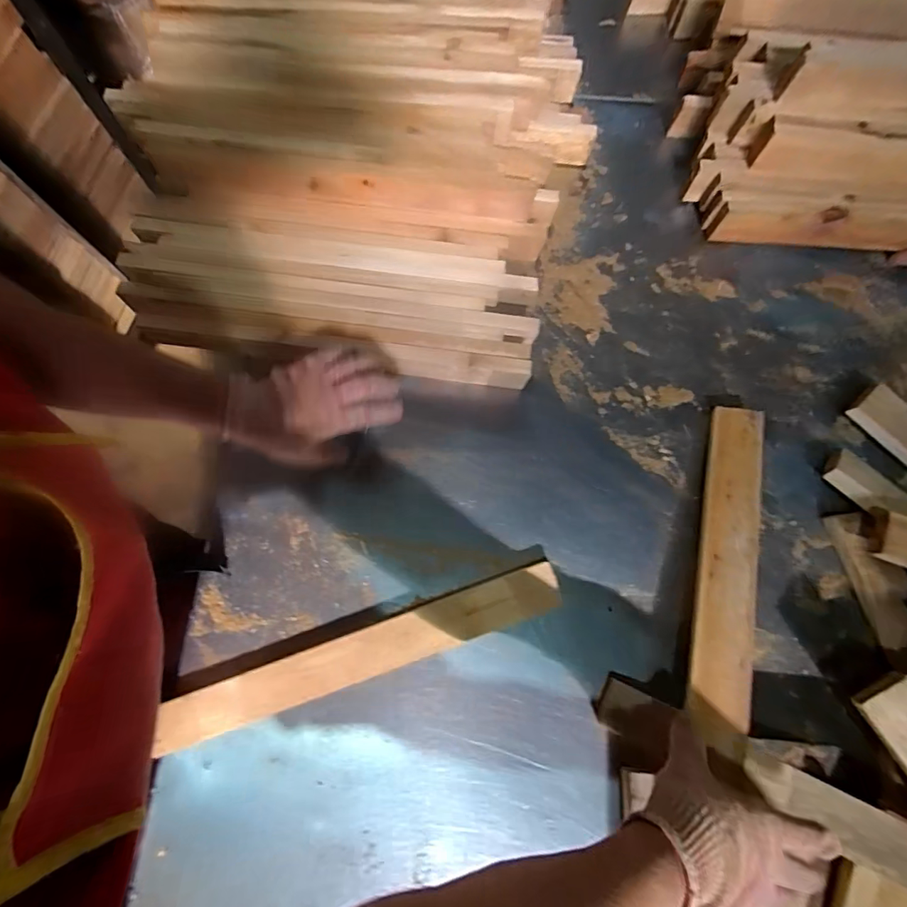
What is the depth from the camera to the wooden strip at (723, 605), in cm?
49.9
